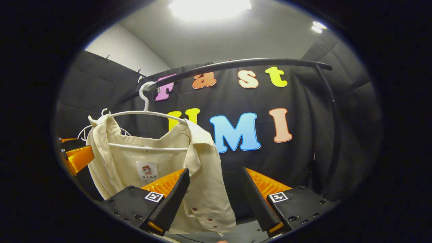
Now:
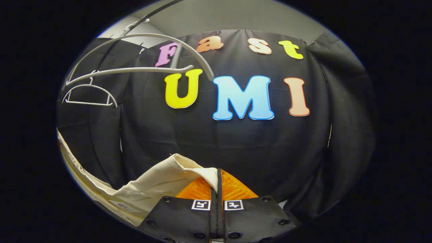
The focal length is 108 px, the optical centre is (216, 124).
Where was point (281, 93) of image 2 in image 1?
[267, 125]
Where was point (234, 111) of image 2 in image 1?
[228, 145]
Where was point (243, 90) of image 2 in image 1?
[234, 128]
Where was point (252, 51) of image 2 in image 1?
[241, 87]
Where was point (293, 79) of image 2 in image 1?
[277, 110]
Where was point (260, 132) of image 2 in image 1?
[250, 159]
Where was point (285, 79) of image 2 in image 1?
[269, 112]
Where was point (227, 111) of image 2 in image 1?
[222, 145]
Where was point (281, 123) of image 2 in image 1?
[267, 149]
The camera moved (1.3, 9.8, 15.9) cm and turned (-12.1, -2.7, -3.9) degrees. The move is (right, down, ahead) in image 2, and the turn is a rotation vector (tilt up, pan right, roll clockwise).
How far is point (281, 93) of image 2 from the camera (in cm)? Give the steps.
Same point in image 1: (267, 125)
Lens distortion: too large to triangulate
Depth by eye ≈ 54.5 cm
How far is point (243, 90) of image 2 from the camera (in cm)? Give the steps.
Same point in image 1: (234, 128)
Lens distortion: too large to triangulate
Depth by eye ≈ 59.5 cm
